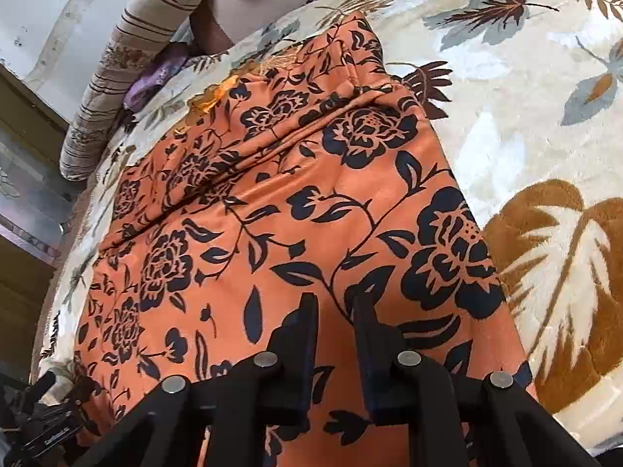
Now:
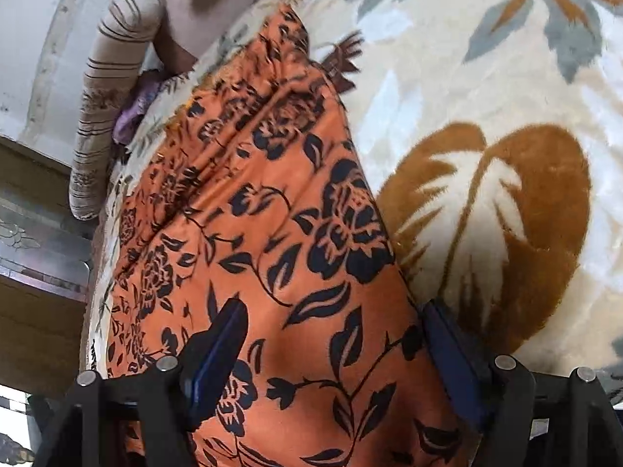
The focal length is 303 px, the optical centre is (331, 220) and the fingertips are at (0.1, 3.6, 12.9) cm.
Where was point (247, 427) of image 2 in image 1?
[283, 459]
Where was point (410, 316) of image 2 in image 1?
[523, 353]
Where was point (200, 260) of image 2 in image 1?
[237, 259]
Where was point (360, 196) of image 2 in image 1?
[473, 230]
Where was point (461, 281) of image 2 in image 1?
[559, 323]
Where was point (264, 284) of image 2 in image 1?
[339, 303]
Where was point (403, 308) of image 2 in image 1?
[516, 345]
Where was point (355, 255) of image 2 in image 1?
[469, 288]
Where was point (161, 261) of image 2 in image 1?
[178, 250]
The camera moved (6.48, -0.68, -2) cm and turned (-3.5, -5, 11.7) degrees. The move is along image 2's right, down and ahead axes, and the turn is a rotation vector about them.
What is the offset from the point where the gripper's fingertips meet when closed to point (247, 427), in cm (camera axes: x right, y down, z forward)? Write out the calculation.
In image 1: (283, 459)
Lens distortion: too large to triangulate
Estimated depth ≈ 15.5 cm
Right of the camera ≈ -5.4 cm
Down from the camera ≈ 13.2 cm
From the fingertips = (right, down, depth) - fingertips = (-5.4, 13.2, 15.5) - (0.1, 3.6, 12.9) = (-5.5, 9.6, 2.6) cm
Between the fingers? no
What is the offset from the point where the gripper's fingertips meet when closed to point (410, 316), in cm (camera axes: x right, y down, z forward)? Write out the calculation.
In image 1: (523, 353)
Lens distortion: too large to triangulate
Estimated depth ≈ 11.2 cm
Right of the camera ≈ 3.1 cm
Down from the camera ≈ 3.8 cm
From the fingertips = (right, down, depth) - fingertips = (3.1, 3.8, 11.2) - (0.1, 3.6, 12.9) = (3.0, 0.2, -1.7) cm
Between the fingers? maybe
